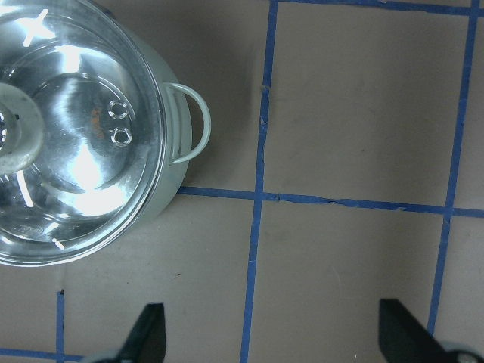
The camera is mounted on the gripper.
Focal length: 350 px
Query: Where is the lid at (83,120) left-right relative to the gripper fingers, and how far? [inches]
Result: 6.9 inches to the left to line up with the lid at (83,120).
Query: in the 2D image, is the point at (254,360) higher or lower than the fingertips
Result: The point at (254,360) is lower in the 2D image.
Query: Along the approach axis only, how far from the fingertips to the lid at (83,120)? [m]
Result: Something like 0.209 meters.
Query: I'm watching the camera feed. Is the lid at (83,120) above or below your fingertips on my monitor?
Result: The lid at (83,120) appears above the fingertips in the camera image.
